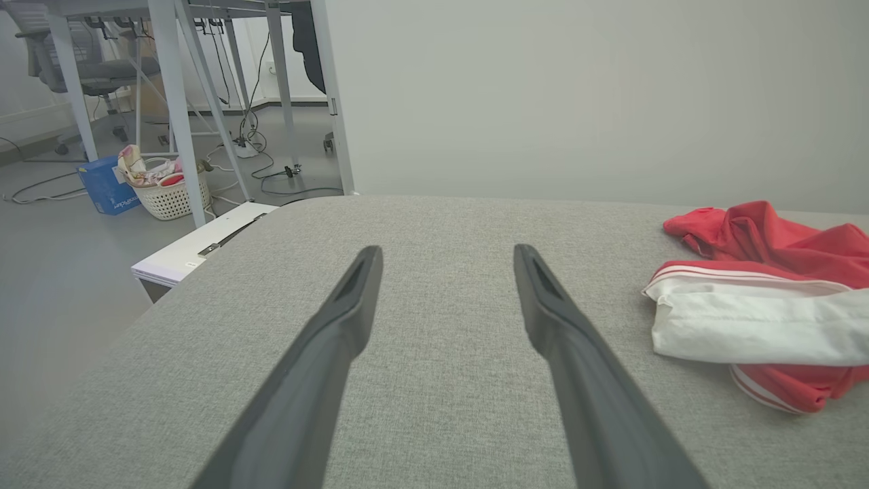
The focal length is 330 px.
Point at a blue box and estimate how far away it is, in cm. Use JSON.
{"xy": [113, 195], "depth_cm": 125.3}
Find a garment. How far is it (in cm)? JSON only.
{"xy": [743, 236], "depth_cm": 29.0}
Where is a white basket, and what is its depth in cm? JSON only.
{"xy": [164, 199], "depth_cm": 119.0}
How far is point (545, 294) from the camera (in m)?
0.084
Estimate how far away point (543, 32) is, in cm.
55.1
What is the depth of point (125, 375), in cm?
24.3
